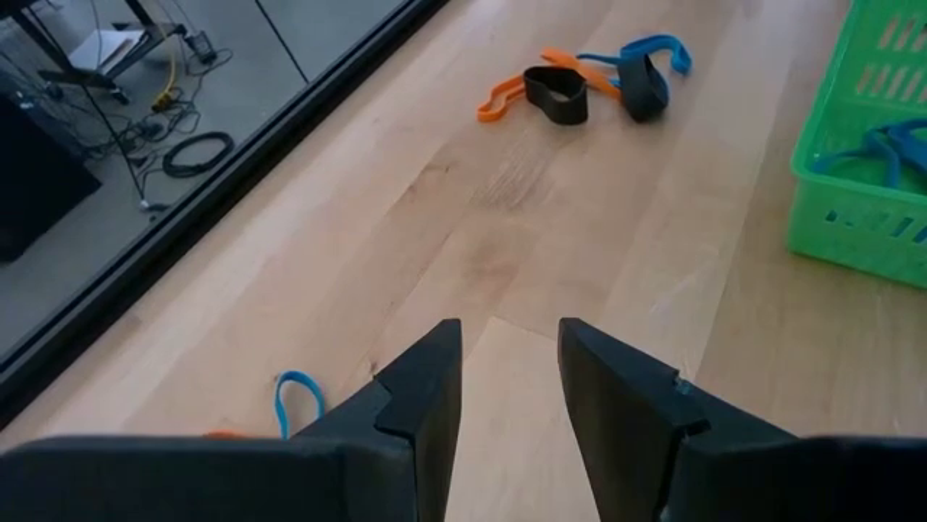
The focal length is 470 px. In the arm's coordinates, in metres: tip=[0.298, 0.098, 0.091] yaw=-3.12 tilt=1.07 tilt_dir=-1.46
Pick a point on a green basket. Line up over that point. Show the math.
Green basket: at (858, 222)
Spot straight below the gripper: (535, 477)
Gap right in the picture ≈ 0.138 m
Gap up in the picture ≈ 0.076 m
Picture right, in the arm's axes = (cos(yaw), sin(yaw)) = (cos(-3.12), sin(-3.12)) = (-1.000, -0.022)
Picture up, in the arm's axes = (-sin(yaw), cos(yaw)) = (0.022, -1.000)
Move = gap right · picture right + gap up · picture up = 0.138 · (-1.000, -0.022) + 0.076 · (0.022, -1.000) = (-0.136, -0.079) m
Goal = tip + move = (0.298, 0.098) + (-0.136, -0.079) = (0.162, 0.019) m
Length of the move = √((-0.136)² + (-0.079)²) = 0.157 m
Lined up before moving (within 0.02 m)? 0.157 ≥ 0.02, so no
